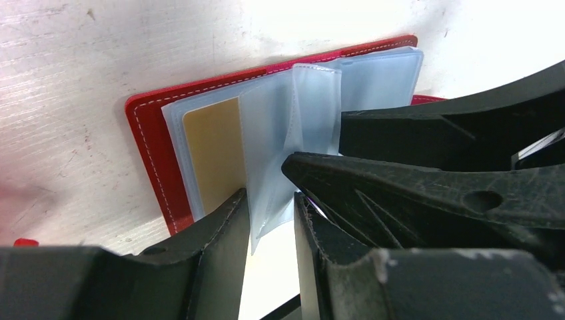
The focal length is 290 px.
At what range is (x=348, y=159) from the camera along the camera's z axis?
11.8cm

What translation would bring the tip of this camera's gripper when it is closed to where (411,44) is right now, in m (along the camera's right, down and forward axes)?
(0.082, -0.087, 0.020)

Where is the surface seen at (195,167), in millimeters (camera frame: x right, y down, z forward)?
(-38, 2, 128)

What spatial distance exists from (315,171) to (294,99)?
0.036 metres

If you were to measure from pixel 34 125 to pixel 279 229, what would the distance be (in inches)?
5.87

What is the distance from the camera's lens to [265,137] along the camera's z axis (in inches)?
5.33

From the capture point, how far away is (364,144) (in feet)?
0.489

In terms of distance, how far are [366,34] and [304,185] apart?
0.086 meters

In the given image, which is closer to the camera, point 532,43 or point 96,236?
point 96,236

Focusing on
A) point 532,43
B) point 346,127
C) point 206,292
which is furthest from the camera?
point 532,43

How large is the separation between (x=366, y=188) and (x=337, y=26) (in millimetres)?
80

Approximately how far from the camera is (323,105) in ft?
0.462

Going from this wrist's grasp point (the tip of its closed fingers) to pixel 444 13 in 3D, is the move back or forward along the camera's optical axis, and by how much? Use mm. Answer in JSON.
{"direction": "forward", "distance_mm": 23}

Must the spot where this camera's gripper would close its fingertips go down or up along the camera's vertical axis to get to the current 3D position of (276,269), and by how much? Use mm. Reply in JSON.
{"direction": "down", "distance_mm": 70}

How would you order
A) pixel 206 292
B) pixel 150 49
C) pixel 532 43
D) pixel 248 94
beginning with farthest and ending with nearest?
pixel 532 43
pixel 248 94
pixel 150 49
pixel 206 292

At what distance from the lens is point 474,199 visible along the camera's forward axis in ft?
0.282

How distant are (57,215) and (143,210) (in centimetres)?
3.2

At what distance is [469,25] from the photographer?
193 mm

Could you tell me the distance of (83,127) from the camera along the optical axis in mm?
102

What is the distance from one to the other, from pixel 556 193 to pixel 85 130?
0.146 meters

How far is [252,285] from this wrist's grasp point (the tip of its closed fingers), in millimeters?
113

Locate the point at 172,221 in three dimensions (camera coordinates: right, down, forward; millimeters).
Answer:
(-55, 29, 146)

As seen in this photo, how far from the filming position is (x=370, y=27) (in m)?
0.147

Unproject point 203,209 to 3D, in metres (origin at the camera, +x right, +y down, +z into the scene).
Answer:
(-0.039, 0.023, 0.143)

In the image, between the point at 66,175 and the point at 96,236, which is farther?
the point at 96,236

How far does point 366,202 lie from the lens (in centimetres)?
11.0

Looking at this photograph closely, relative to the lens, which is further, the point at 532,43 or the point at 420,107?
the point at 532,43
